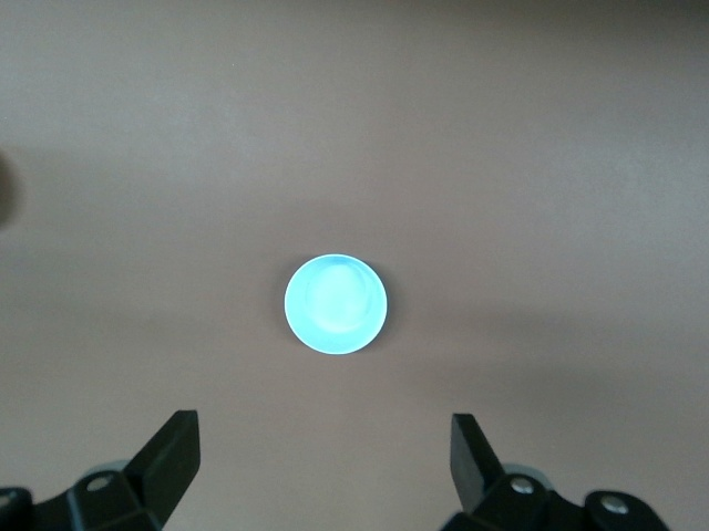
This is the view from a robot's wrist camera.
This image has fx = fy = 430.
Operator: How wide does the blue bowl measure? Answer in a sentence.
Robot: The blue bowl measures 126 mm across.
